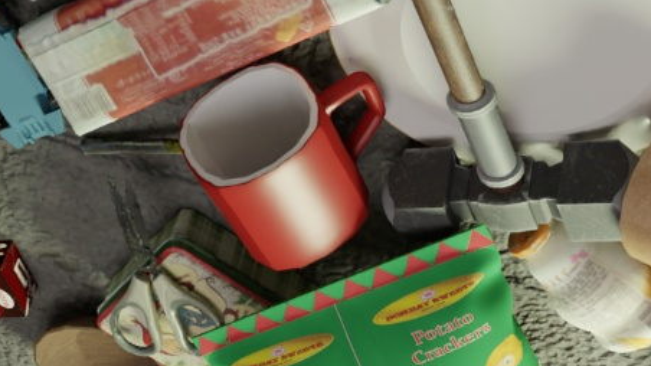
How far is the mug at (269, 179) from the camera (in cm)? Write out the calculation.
Edges: (278, 62), (278, 270)
Real size ≈ 12.3 cm
Size in pixels = 270 - 62 = 208 px
Focal length ≈ 1320 px
Depth = focal length * real size / size in pixels = 1320 * 12.3 / 208 = 78.1 cm
